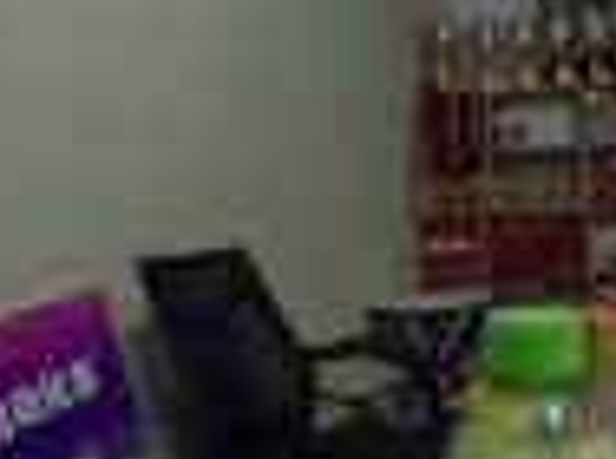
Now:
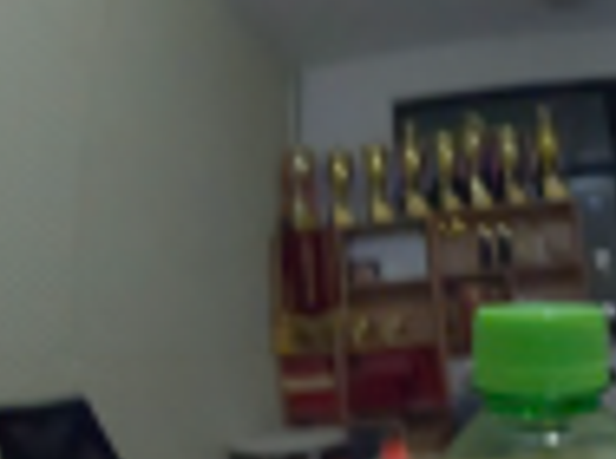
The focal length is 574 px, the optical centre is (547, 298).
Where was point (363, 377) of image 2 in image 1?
[505, 240]
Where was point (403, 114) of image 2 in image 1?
out of view
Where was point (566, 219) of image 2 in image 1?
out of view
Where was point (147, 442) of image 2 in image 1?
[292, 298]
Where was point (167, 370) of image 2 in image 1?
[315, 226]
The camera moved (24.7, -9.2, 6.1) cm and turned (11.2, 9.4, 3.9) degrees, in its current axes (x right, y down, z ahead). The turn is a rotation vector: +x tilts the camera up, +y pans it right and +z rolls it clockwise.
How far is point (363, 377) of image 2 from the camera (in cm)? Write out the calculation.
Same point in image 1: (505, 240)
Lens distortion: too large to triangulate
Estimated depth ≈ 291.0 cm
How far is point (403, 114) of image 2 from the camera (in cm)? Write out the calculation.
Same point in image 1: out of view, so can't triangulate
Estimated depth ≈ 334.2 cm
